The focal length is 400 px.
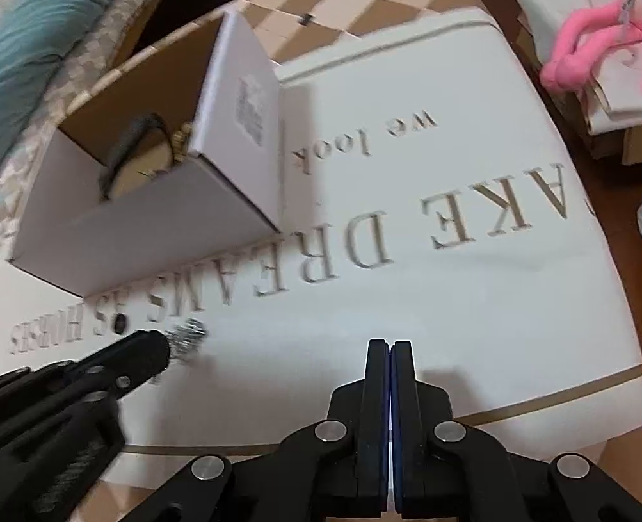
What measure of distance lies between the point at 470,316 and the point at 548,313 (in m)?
0.033

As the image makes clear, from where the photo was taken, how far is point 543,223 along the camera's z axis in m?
0.151

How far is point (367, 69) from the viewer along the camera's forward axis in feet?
0.749

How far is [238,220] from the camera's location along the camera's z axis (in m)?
0.187

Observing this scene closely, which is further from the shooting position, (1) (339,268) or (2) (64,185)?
(2) (64,185)

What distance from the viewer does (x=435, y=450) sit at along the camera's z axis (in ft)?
0.240

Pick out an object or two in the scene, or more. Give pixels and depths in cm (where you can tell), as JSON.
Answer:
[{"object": "chain", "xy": [187, 331]}, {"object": "box", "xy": [160, 213], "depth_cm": 17.5}, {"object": "pink plush toy", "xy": [641, 20], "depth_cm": 38.7}, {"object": "cloth", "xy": [520, 264], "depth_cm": 15.0}]

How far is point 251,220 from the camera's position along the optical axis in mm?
189

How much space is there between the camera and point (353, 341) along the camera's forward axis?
16.7 centimetres

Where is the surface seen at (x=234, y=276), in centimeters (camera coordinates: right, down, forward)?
(-4.6, 0.8, 20.5)

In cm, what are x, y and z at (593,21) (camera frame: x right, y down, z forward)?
(41.9, -39.1, 43.4)

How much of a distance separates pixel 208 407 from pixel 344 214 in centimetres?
11.8

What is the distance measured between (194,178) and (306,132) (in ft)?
0.299

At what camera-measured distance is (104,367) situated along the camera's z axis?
0.134 meters

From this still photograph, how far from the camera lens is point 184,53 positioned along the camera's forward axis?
21.8 cm

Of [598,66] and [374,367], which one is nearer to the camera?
[374,367]

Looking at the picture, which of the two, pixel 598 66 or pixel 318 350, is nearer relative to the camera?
pixel 318 350

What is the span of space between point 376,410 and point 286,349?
9.4 centimetres
